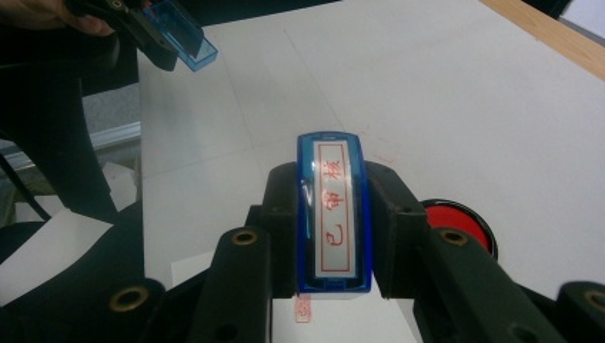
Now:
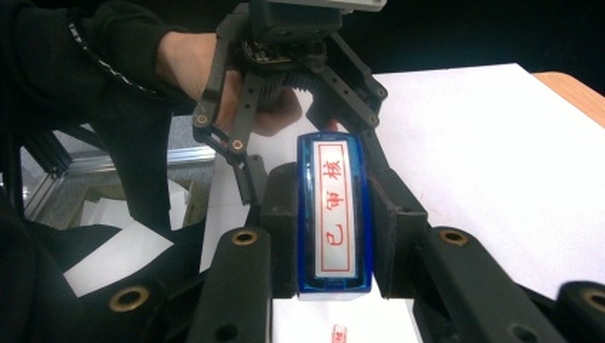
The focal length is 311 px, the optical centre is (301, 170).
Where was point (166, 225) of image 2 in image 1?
[109, 209]
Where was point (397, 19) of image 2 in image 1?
out of view
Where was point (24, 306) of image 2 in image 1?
out of view
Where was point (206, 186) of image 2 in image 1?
hidden
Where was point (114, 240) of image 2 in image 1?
[42, 235]
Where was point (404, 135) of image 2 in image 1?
[342, 67]
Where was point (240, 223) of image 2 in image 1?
[181, 189]
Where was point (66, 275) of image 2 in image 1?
out of view
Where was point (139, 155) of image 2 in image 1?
[51, 137]
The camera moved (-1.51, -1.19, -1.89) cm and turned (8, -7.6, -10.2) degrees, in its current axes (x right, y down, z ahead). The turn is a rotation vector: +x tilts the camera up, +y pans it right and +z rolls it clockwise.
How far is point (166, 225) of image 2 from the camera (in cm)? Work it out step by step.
Same point in image 1: (109, 209)
Lens distortion: small
With the camera's turn undone = (109, 209) rotated by (-8, 7.6, 10.2) degrees = (152, 220)
Disparity in x = 152 − 166 = -14 px
Pixels from centre = 152 − 301 = -149 px
Depth = (focal length × move right − pixels from centre × move ahead) / disparity = (311 × (-1.51) − (-149) × (-1.89)) / (-14) = (-469.61 − 281.61) / (-14) = -751.22 / (-14) = 53.7 cm
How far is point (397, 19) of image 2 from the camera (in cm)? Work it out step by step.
Same point in image 1: out of view, so can't triangulate
Estimated depth ≈ 65.7 cm
